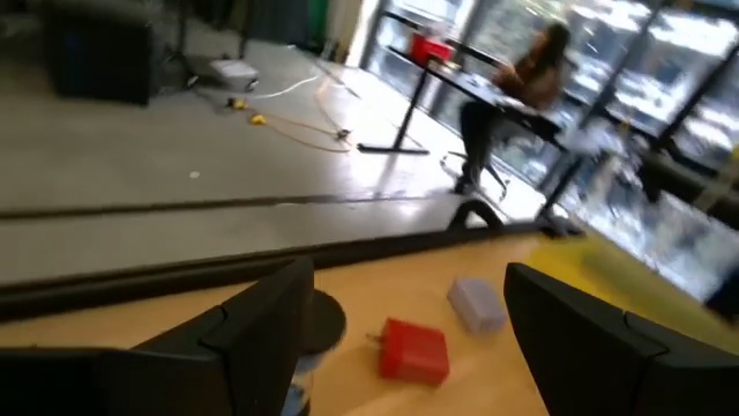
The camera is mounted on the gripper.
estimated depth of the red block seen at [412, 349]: 31.5 centimeters.
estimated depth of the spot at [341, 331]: 21.8 centimeters.
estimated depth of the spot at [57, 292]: 26.4 centimeters.
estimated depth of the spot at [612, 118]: 303.2 centimeters.
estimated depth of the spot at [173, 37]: 300.8 centimeters.
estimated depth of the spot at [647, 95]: 284.5 centimeters.
